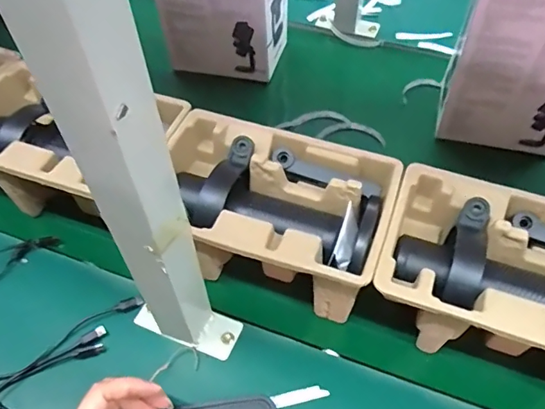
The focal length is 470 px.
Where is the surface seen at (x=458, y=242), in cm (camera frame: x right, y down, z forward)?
(16.0, 3.3, 40.2)

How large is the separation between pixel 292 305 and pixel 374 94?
0.493m

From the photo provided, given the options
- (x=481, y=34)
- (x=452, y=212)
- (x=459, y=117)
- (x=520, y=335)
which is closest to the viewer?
(x=520, y=335)

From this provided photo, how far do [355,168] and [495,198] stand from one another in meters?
0.130

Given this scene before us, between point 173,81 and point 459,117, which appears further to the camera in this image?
point 173,81

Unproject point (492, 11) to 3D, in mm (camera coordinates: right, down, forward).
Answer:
(219, -192, 467)

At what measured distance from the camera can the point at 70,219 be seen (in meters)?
0.579

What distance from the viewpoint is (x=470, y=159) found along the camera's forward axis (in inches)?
25.05

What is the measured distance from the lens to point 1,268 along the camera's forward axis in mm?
505

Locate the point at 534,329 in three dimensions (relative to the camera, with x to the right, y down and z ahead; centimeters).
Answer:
(19.7, 9.4, 34.8)

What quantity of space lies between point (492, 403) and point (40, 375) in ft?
1.375

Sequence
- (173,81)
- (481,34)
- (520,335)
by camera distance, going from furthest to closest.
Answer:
1. (173,81)
2. (481,34)
3. (520,335)

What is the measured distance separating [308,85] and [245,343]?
521 mm

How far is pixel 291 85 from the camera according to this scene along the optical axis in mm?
825

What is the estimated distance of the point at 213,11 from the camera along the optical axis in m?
0.617

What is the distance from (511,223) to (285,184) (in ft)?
0.691

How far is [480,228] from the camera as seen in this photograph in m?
0.419

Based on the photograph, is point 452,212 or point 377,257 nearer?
point 377,257

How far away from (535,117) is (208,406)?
0.477 meters

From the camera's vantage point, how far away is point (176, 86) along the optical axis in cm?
70.9

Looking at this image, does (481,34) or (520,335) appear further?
(481,34)

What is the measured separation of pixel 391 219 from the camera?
1.341 feet

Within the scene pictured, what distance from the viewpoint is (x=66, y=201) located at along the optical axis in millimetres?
556
